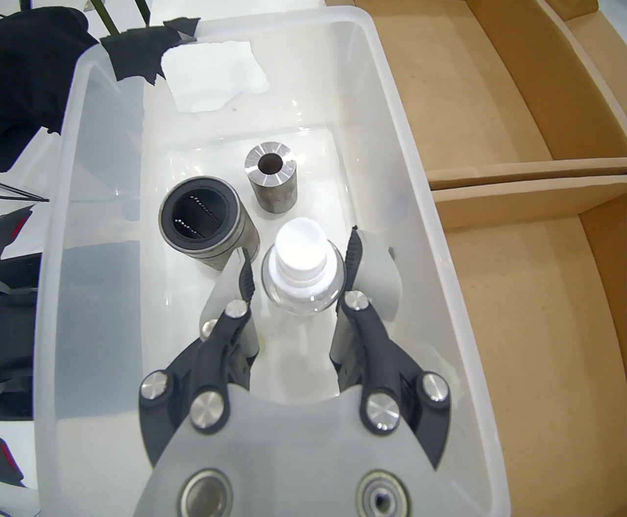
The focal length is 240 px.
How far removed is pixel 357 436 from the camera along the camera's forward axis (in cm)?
5.2

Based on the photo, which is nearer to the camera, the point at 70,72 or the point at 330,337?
the point at 330,337

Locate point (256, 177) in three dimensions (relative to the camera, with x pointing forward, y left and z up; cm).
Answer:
(16.8, 3.6, 5.0)

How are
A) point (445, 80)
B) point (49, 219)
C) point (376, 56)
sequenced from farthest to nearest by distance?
point (445, 80)
point (376, 56)
point (49, 219)

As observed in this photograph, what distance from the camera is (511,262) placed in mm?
199

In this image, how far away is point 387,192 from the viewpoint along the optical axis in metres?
0.15

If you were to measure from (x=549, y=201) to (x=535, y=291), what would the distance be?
8.0 cm

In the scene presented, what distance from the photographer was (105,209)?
14.7 centimetres

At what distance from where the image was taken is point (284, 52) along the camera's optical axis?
0.539 ft

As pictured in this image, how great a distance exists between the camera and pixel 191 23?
14.0 centimetres

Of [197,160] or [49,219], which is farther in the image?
[197,160]

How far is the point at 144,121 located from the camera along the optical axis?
19.8 centimetres

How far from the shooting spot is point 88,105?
5.44 inches

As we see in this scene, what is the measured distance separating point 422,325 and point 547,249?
184 millimetres

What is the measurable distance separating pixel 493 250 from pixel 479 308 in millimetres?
55

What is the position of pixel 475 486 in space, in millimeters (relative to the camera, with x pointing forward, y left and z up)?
(90, -75, -106)

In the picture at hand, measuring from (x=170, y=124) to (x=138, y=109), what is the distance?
27 millimetres

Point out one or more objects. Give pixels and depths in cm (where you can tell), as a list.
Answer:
- black bearing [205,221]: 17.5 cm
- clear bin [413,161]
- steel sleeve [273,182]: 16.7 cm
